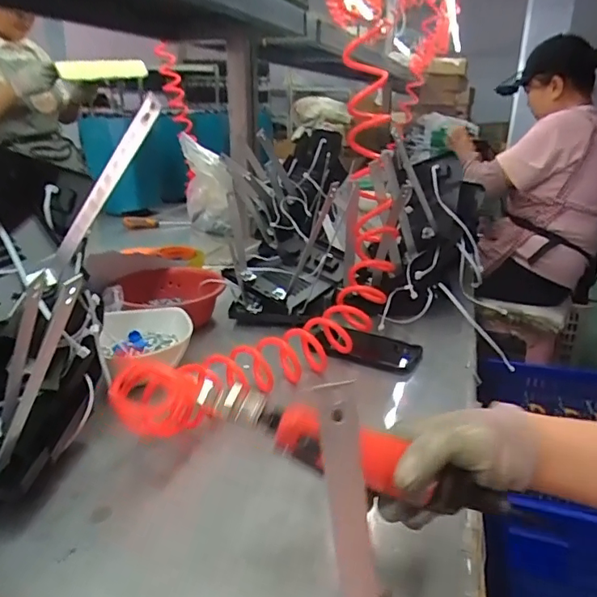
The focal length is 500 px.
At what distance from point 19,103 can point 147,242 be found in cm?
79.4

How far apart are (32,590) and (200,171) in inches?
48.97

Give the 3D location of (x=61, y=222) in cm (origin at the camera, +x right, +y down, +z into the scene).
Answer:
(-26.7, -8.6, 56.7)

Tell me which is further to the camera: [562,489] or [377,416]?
[377,416]

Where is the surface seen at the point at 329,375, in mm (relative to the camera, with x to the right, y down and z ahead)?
(44, 109, 714)

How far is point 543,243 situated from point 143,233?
124.1 centimetres

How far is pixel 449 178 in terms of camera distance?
0.947 meters

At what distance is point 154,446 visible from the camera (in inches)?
21.79

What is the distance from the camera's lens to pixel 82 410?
1.794ft

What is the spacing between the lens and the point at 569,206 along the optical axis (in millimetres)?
1434

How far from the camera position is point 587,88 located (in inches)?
54.52

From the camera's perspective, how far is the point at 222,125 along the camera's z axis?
8.304 ft

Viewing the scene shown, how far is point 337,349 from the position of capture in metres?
0.739

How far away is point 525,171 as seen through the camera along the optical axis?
1.427m

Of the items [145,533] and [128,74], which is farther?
[128,74]

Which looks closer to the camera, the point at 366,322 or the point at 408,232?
the point at 366,322

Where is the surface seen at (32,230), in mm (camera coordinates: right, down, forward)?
(-287, -74, 545)

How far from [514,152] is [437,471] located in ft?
4.128

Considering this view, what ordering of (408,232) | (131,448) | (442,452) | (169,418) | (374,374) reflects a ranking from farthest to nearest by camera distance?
(408,232), (374,374), (131,448), (169,418), (442,452)

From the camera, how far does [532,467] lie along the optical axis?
1.254ft

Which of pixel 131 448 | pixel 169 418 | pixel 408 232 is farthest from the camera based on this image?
pixel 408 232

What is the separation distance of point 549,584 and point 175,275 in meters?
1.010

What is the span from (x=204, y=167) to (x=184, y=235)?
9.94 inches
